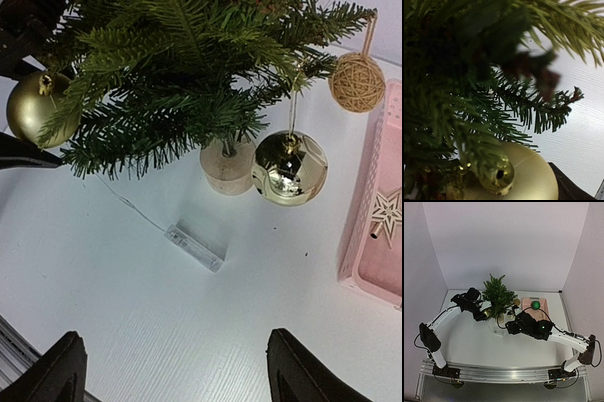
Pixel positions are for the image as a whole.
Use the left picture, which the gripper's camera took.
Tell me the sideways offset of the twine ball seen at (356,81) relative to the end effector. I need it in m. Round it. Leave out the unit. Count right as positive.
+0.15
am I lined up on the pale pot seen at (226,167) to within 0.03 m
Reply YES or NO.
NO
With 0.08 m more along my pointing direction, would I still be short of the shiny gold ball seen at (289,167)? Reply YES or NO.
YES
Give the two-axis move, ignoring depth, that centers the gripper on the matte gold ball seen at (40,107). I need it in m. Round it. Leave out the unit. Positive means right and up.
-0.09, +0.07
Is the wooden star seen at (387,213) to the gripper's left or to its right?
right
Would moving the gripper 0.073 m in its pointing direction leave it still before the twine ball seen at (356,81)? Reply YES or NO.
YES
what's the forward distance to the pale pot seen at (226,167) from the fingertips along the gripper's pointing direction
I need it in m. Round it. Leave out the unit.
0.27
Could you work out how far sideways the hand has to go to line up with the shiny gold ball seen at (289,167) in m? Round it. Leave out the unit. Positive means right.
+0.08
